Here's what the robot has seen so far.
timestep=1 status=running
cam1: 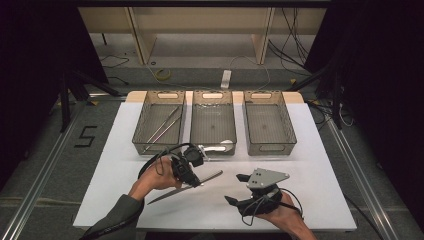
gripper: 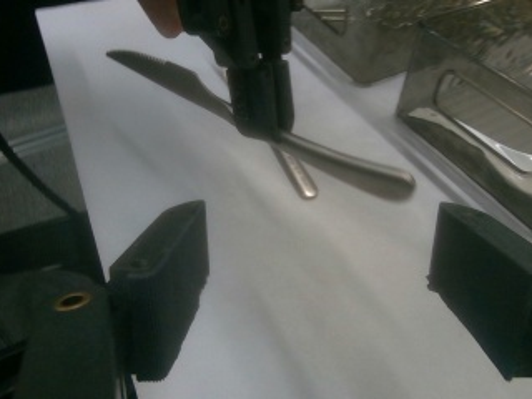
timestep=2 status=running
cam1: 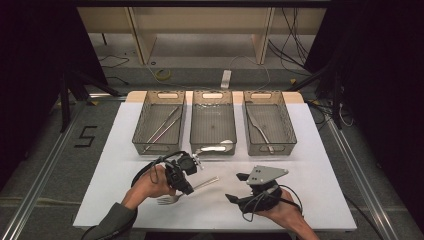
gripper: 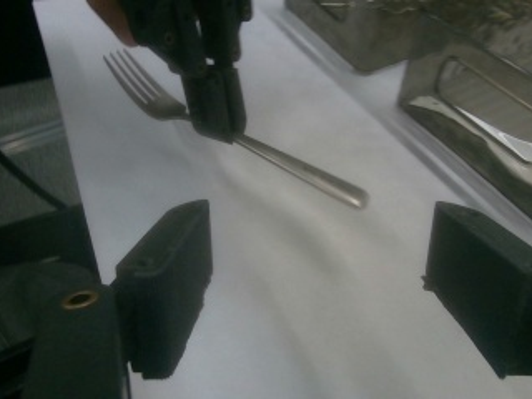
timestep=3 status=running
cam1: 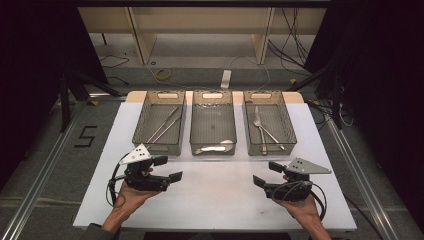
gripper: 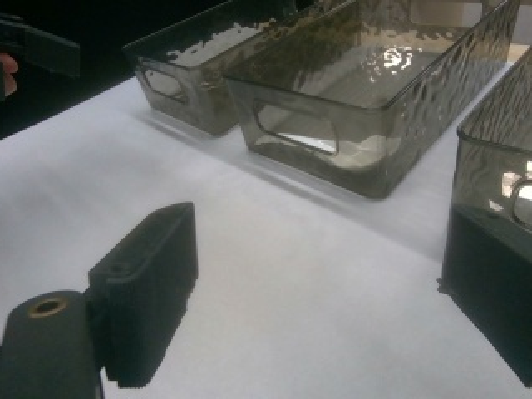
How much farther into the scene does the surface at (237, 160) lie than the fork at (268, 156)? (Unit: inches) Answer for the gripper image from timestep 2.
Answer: About 1.7 inches
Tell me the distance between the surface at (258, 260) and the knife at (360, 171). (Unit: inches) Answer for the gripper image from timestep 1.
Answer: About 3.1 inches
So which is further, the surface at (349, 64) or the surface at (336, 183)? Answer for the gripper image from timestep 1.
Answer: The surface at (349, 64)
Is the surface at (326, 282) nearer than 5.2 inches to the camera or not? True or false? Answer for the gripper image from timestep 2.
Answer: False
